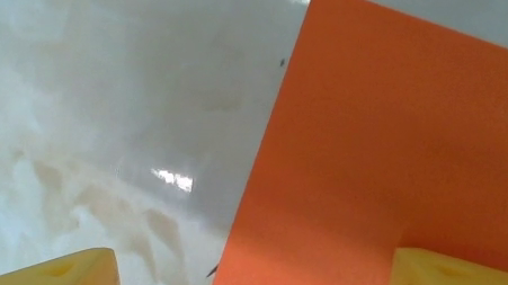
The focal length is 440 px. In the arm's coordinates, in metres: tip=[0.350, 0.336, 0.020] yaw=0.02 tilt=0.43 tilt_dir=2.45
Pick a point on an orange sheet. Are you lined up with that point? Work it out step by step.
Orange sheet: at (416, 133)
Going straight down, the gripper lands at: (268, 248)
Error right in the picture ≈ 0.031 m
Error up in the picture ≈ 0.030 m
Picture right, in the arm's axes = (cos(yaw), sin(yaw)) = (cos(0.02), sin(0.02)) = (1.000, 0.020)
Picture up, in the arm's axes = (-sin(yaw), cos(yaw)) = (-0.020, 1.000)
Move = error right · picture right + error up · picture up = 0.031 · (1.000, 0.020) + 0.030 · (-0.020, 1.000) = (0.030, 0.031) m
Goal = tip + move = (0.350, 0.336) + (0.030, 0.031) = (0.380, 0.367) m
Distance to move = √(0.030² + 0.031²) = 0.043 m
Lined up (within 0.02 m)? 0.043 ≥ 0.02, so no
